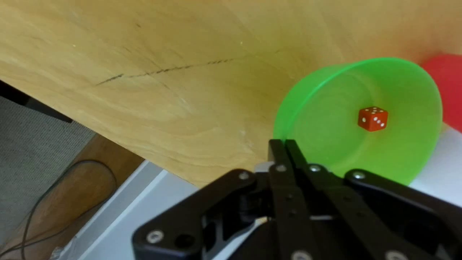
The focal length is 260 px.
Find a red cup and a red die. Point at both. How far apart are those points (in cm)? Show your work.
Red cup: pixel (445, 86), depth ≈ 24.3 cm
Red die: pixel (373, 119), depth ≈ 22.0 cm
Offset across the image ≈ 8.5 cm
Depth offset = 24.3 − 22.0 = 2.3 cm
Distance = √(offset across the image² + depth offset²) = √(8.5² + 2.3²) = 8.8 cm
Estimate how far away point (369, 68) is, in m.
0.192
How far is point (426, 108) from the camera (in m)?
0.193
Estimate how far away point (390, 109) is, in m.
0.219
